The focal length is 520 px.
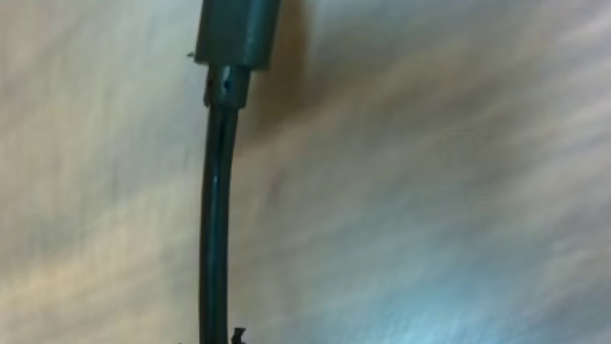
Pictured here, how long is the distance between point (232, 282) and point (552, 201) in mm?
85

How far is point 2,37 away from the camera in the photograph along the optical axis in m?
0.136

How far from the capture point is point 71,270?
0.502ft

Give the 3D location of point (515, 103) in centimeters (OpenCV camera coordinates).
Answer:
(4.9, -1.6, 13.2)

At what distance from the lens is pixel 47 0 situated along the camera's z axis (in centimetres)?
13.3

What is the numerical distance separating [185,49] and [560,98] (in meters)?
0.091

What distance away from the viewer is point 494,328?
0.483 ft

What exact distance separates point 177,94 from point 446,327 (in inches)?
3.80

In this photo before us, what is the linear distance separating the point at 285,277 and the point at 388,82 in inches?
2.35

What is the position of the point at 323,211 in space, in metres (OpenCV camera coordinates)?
(0.004, 0.011, 0.142)

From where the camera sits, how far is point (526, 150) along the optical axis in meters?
0.134

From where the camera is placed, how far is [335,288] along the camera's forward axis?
148mm

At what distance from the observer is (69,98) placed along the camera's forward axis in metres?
0.139

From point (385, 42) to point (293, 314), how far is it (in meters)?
0.078

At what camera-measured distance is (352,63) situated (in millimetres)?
132

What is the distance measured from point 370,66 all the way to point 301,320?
0.240 ft

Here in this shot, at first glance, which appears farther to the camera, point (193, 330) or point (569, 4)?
point (193, 330)

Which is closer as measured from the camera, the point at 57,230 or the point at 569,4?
the point at 569,4

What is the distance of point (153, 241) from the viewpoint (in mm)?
148

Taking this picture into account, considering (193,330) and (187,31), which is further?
(193,330)

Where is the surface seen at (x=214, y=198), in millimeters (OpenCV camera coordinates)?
(-17, 5, 93)
